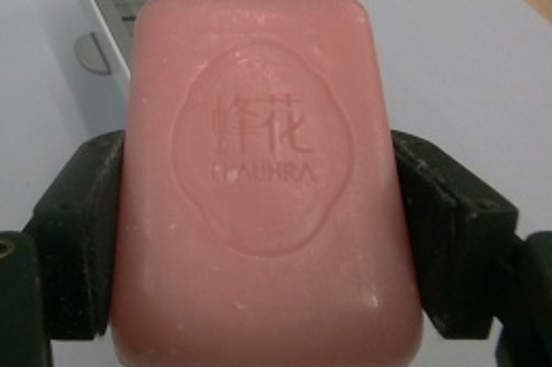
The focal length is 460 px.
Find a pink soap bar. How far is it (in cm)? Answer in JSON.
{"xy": [267, 286], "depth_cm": 6.9}
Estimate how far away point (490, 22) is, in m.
0.265
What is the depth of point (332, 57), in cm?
8.4
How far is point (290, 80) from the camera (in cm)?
8.2
